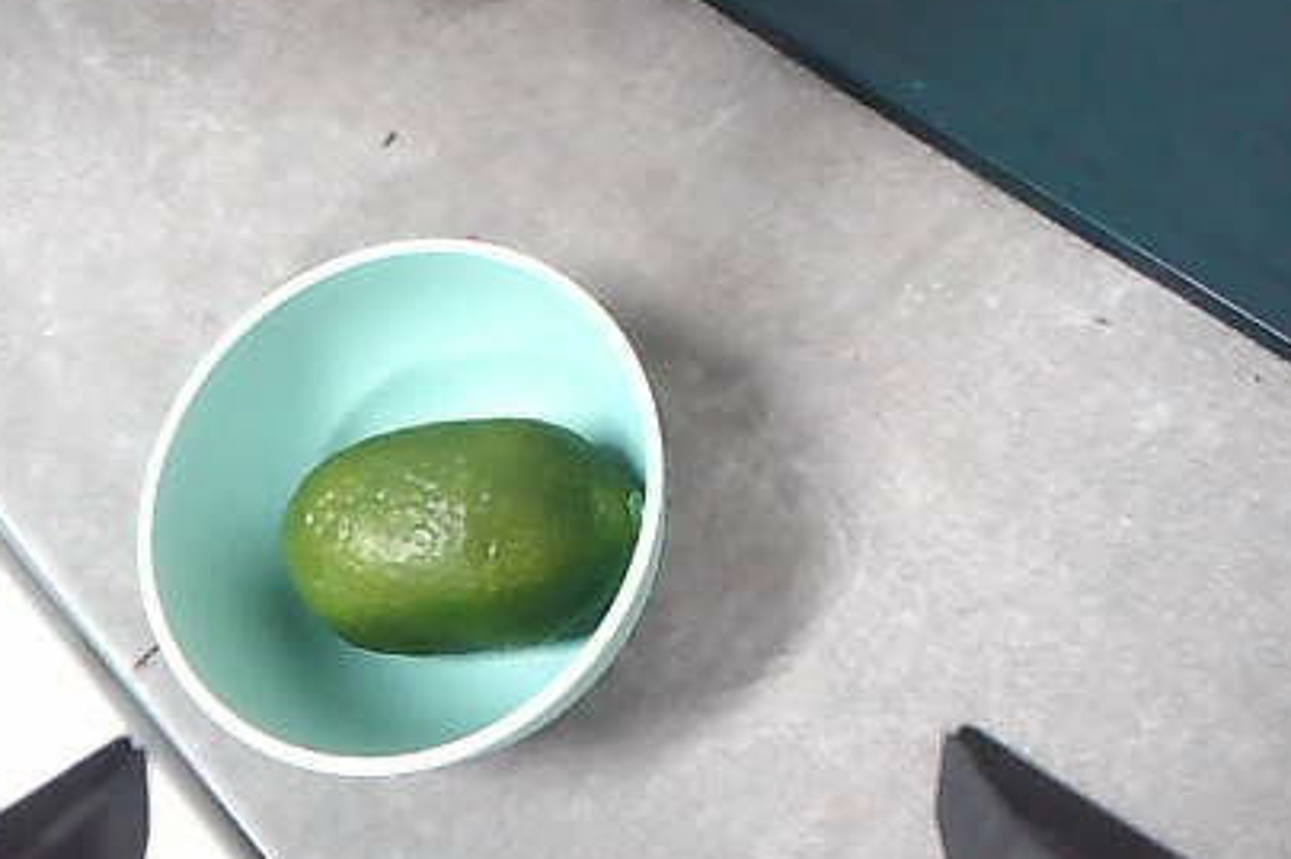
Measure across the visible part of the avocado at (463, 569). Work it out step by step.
Real size: about 5.1 cm
Opposite edges: (457, 424), (468, 653)
Apparent size = sqrt((468 - 457)^2 + (653 - 424)^2) = 229 px
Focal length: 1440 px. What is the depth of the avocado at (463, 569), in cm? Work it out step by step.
Distance = focal length * real size / apparent size = 1440 * 5.1 / 229 = 32.1 cm
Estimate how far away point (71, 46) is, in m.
0.460
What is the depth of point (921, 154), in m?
0.360
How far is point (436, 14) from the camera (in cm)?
42.2
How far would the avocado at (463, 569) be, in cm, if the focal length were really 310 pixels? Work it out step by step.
Distance = focal length * real size / apparent size = 310 * 5.1 / 229 = 6.9 cm
